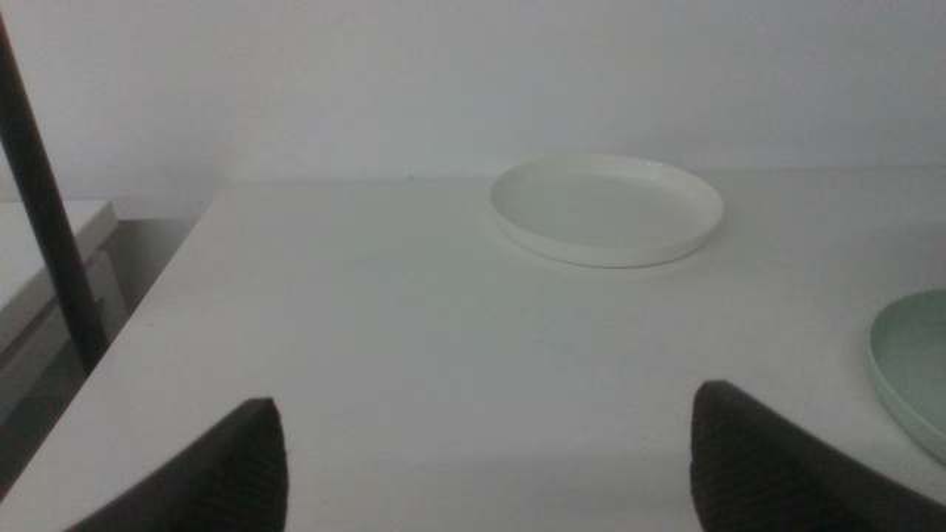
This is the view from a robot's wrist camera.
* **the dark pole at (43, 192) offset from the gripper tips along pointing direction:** 290 mm
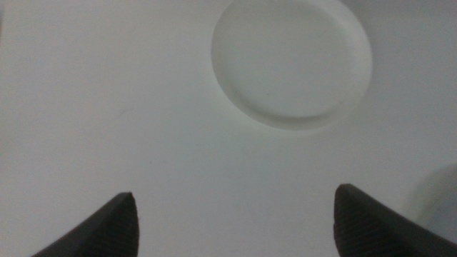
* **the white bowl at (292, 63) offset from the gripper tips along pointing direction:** 275 mm
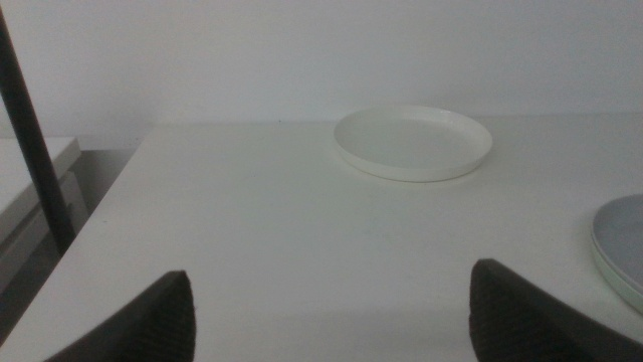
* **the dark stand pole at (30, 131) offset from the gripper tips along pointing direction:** 291 mm
